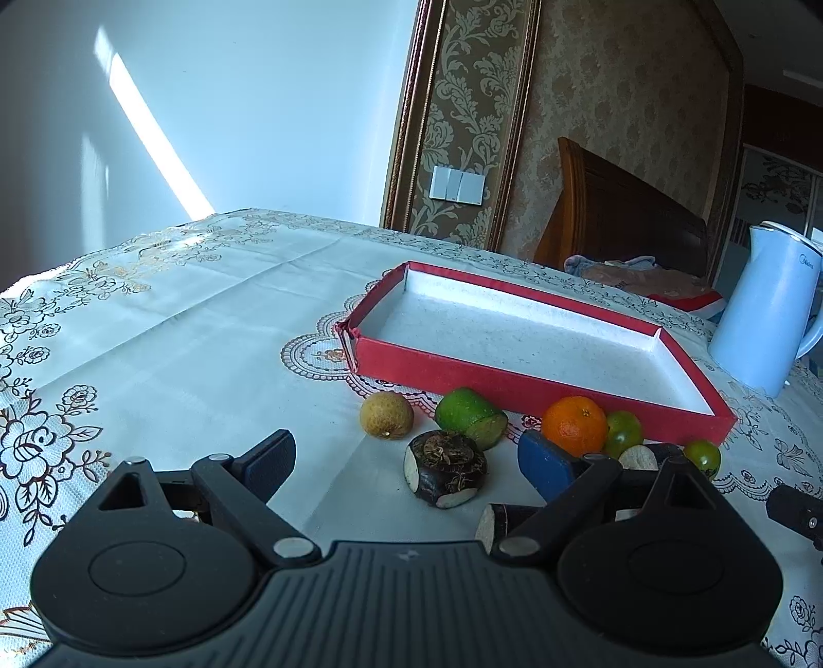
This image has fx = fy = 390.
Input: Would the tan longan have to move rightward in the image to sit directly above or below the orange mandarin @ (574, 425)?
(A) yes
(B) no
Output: (A)
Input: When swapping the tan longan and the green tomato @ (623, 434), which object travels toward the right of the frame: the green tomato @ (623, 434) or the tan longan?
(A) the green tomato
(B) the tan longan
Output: (B)
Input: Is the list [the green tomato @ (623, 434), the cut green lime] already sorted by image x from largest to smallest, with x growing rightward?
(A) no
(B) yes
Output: (B)
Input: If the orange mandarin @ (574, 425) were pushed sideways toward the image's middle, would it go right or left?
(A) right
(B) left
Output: (B)
